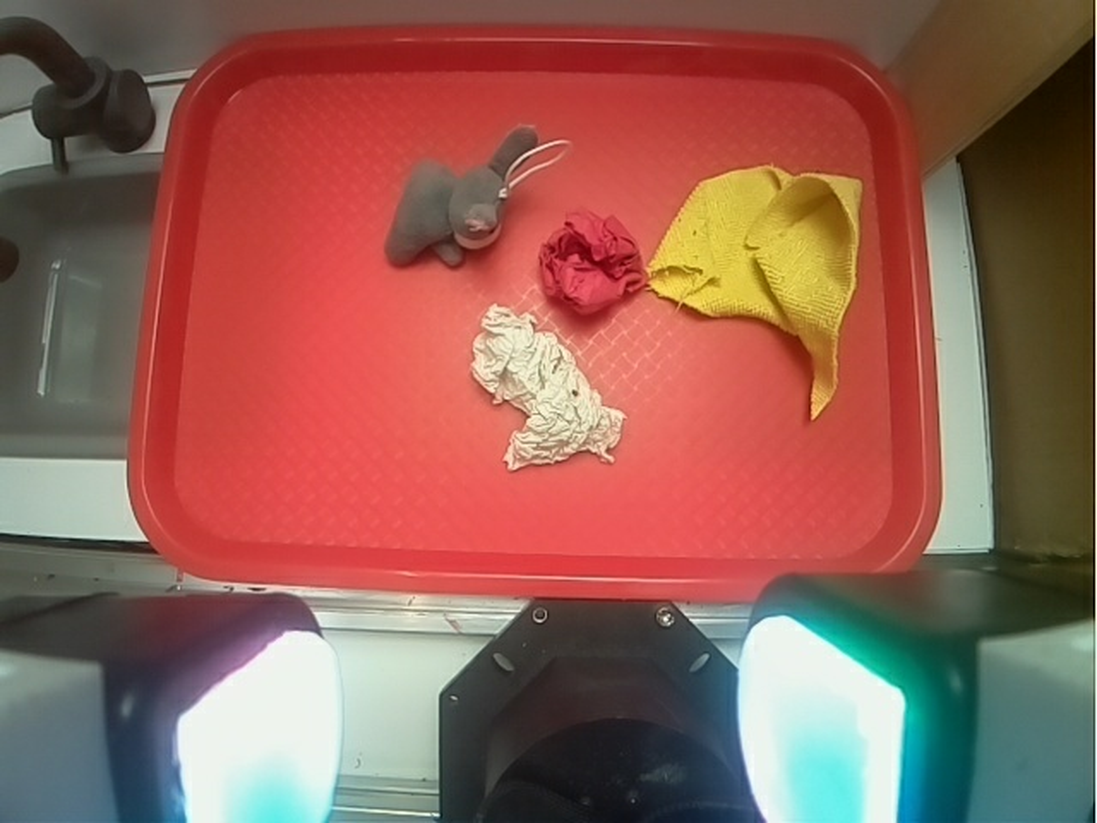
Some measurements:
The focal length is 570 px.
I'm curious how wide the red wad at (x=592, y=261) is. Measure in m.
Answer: 0.050 m.
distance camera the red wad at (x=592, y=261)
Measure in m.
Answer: 0.271 m.
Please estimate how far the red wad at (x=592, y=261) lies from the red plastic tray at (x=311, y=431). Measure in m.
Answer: 0.168 m.
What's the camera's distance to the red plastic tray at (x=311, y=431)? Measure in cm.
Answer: 29.6 cm.
